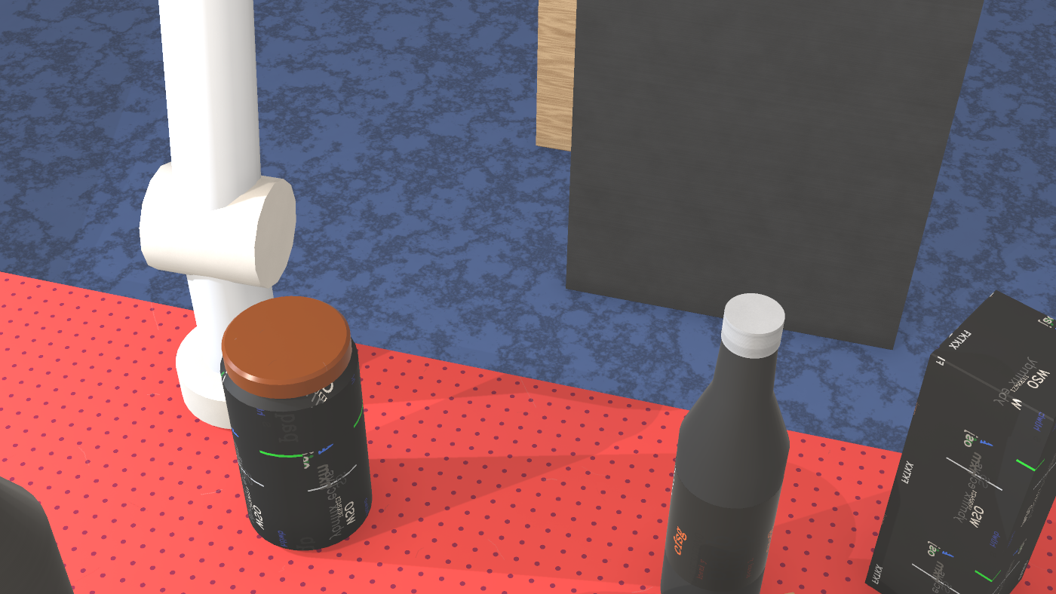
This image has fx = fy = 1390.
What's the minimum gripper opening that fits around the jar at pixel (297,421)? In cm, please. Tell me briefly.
7.6 cm, roughly.
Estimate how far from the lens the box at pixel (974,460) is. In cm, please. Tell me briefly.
Close to 73.6 cm.
